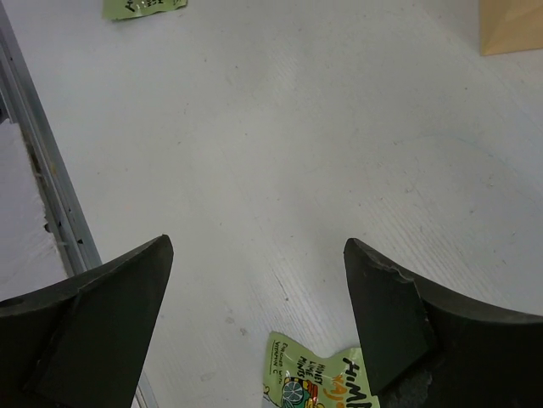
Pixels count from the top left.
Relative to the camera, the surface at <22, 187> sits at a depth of 0.39 m.
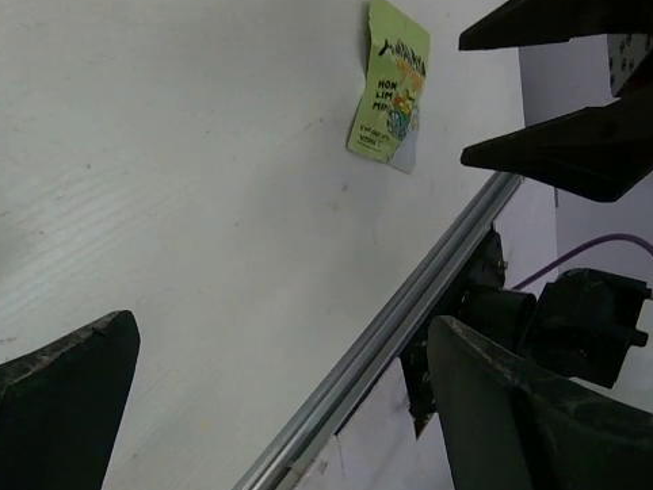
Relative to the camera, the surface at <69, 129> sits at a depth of 0.20 m.
